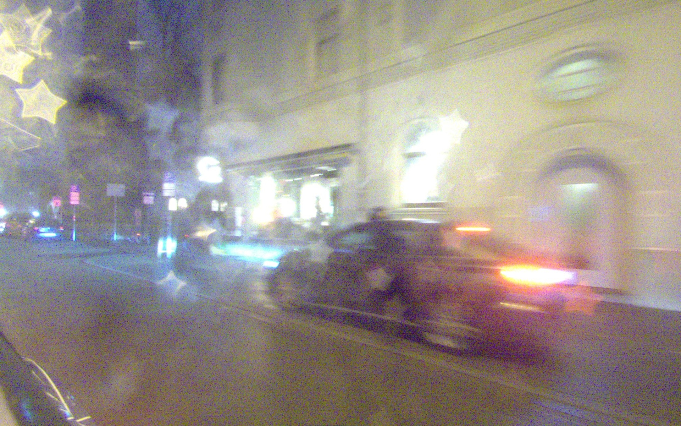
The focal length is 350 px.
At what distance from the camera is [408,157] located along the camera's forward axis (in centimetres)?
892

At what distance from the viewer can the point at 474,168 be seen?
24.7 ft

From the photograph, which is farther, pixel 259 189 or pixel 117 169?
pixel 117 169

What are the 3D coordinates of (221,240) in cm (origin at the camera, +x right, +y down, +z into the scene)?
(-423, 103, 1311)

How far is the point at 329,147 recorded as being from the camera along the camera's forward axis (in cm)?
985

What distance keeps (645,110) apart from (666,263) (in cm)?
238

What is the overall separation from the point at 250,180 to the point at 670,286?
11318 mm

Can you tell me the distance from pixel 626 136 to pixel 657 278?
2.26 meters

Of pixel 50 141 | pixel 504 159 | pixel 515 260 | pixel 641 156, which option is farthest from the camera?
pixel 50 141

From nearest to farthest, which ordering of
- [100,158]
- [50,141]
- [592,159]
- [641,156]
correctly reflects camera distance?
[641,156], [592,159], [50,141], [100,158]

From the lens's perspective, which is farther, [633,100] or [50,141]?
[50,141]

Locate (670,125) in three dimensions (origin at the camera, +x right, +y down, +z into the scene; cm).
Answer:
(524, -131, 552)

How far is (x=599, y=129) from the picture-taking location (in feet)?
20.0

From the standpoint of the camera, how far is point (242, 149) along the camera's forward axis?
12.8 meters

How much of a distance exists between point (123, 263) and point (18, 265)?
10.7 feet

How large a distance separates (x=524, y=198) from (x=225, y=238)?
10056mm

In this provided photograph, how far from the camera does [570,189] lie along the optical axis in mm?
6648

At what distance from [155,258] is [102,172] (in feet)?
105

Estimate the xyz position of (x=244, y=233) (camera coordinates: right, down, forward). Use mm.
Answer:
(-3281, 749, 12753)

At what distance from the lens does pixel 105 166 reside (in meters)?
38.7

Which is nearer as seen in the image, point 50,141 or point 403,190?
point 403,190

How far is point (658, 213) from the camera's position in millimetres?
5582

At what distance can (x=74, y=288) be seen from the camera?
7520mm
